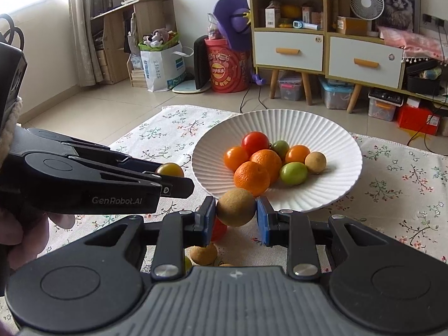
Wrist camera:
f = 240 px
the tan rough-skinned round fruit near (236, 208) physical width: 2.4 cm
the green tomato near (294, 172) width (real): 3.3 cm
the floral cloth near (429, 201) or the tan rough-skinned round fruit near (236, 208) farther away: the floral cloth
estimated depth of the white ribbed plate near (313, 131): 32.3 cm
